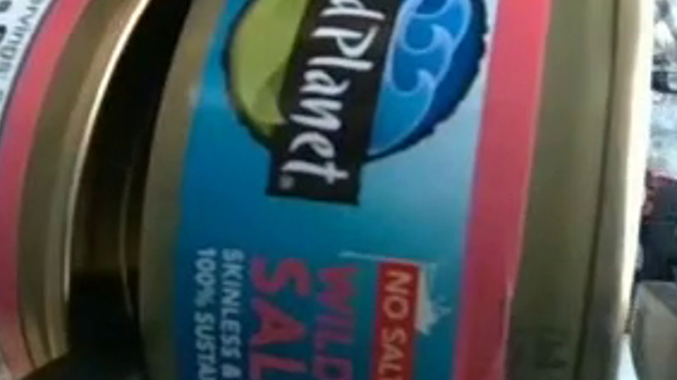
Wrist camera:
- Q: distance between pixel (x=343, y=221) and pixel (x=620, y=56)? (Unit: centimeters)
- 3 cm
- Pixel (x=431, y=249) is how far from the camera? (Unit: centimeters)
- 7 cm
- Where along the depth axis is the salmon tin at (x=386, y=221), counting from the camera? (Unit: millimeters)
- 75 mm
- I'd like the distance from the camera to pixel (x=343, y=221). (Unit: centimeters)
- 8 cm
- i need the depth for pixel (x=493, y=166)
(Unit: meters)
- 0.07 m
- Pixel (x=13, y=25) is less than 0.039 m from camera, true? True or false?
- False
